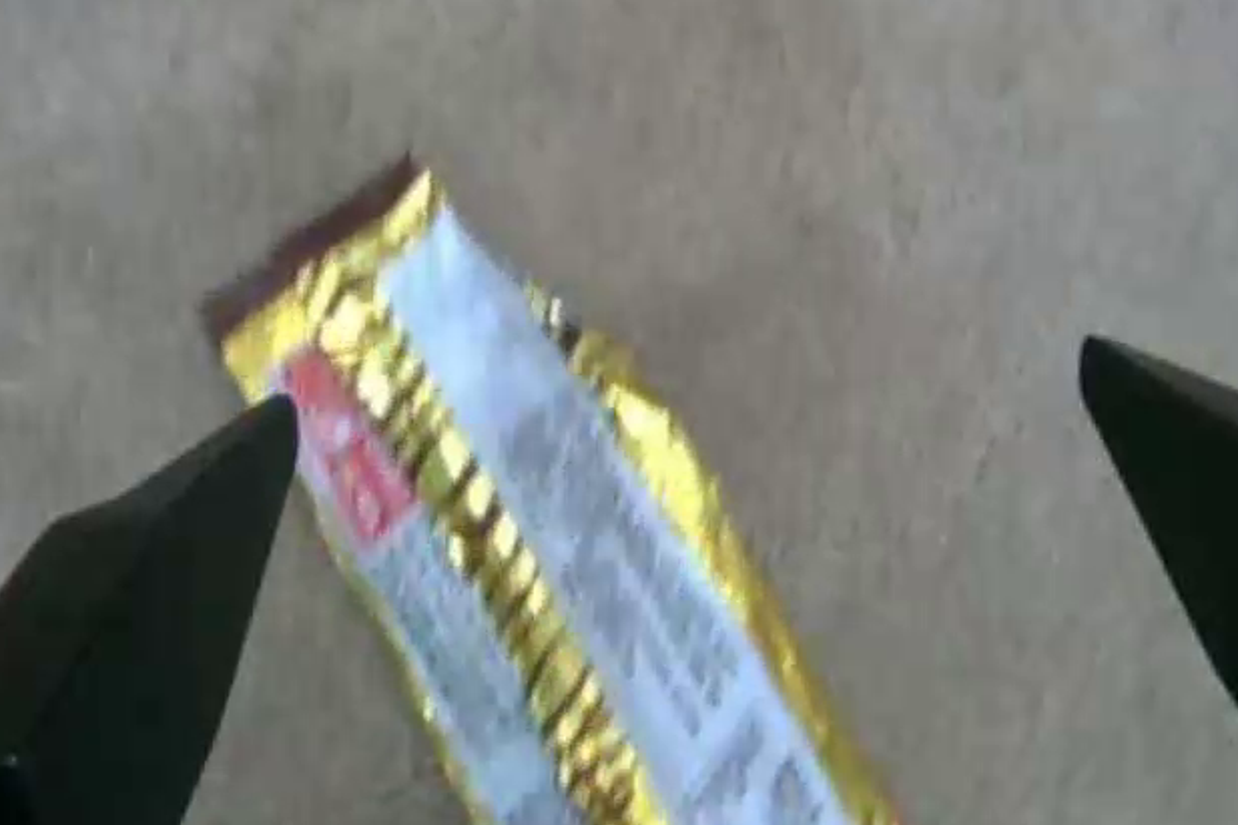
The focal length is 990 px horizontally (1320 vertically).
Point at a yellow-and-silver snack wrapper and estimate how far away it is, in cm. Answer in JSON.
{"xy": [594, 597], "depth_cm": 21.0}
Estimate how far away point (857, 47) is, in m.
0.27
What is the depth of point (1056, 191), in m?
0.28
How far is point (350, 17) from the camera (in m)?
0.23
